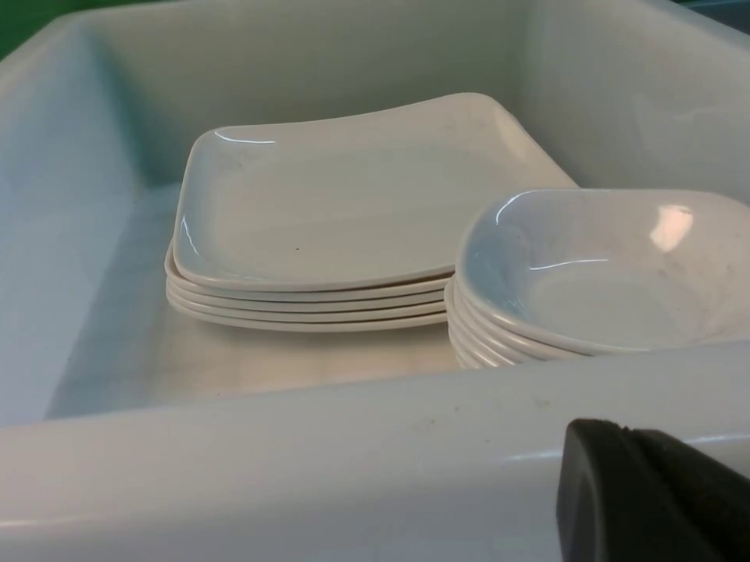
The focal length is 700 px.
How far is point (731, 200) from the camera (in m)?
0.296
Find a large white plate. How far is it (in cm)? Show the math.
Pixel: (329, 205)
Edge pixels: (175, 225), (560, 169)
Apparent size = √((560 − 175)² + (225 − 169)²) = 389 px
True size ≈ 23.3 cm
Depth = focal length × true size ÷ apparent size = 700 × 23.3 ÷ 389 = 41.9 cm
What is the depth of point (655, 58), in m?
0.378
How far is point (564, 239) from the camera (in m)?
0.317
